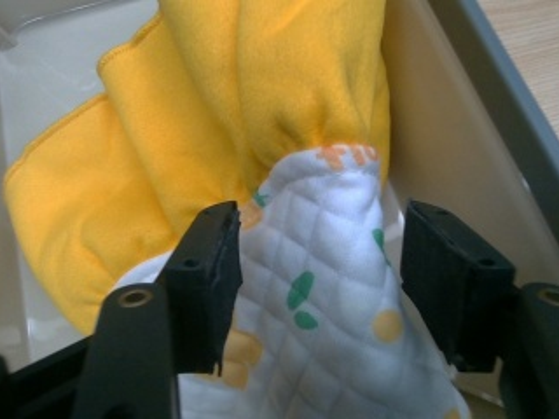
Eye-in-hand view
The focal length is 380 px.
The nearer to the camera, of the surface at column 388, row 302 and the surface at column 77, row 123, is the surface at column 388, row 302.
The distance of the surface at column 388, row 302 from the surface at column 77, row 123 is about 13 centimetres.
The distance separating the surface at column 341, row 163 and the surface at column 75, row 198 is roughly 11 centimetres.
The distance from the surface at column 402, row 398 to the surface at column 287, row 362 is 3 centimetres.
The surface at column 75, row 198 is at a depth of 15 centimetres.
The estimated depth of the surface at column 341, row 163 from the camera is 8 centimetres.
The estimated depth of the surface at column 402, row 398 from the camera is 8 centimetres.
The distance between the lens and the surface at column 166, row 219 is 13 centimetres.
